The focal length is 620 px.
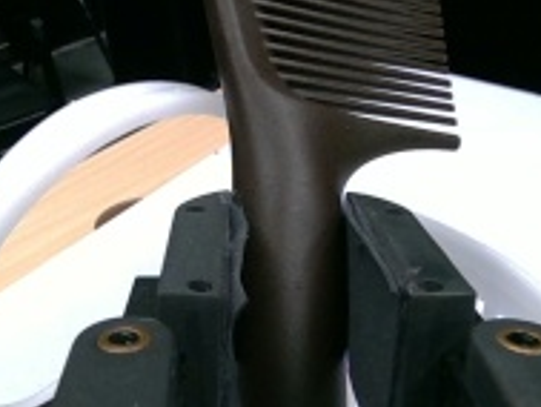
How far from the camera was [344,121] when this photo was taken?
110 millimetres

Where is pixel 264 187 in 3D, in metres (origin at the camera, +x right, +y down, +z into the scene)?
(-0.001, -0.002, 0.104)

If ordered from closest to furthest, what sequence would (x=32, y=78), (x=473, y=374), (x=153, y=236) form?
(x=473, y=374), (x=153, y=236), (x=32, y=78)

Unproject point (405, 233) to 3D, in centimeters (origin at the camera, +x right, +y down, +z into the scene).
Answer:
(2.1, 0.5, 9.7)

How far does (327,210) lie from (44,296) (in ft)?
0.691

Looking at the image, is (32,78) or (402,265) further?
(32,78)

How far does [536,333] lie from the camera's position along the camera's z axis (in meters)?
0.076

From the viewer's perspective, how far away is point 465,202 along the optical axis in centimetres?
33.7

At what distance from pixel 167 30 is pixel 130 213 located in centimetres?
102.3

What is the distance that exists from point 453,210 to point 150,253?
159mm

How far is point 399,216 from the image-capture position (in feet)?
0.340

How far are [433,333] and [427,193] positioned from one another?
0.273 m

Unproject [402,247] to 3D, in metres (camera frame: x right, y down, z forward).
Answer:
(0.019, 0.007, 0.092)

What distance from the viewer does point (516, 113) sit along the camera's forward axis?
42.4 cm

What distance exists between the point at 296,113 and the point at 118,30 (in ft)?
4.372

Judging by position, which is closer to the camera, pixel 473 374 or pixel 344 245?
pixel 473 374

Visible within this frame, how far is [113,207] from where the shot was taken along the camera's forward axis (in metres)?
0.351

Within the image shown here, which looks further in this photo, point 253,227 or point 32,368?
point 32,368

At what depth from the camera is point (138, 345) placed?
7.2cm

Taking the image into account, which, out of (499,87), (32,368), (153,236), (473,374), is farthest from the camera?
(499,87)

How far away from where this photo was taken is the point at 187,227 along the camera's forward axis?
97 mm

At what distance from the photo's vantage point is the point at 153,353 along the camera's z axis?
0.070 meters
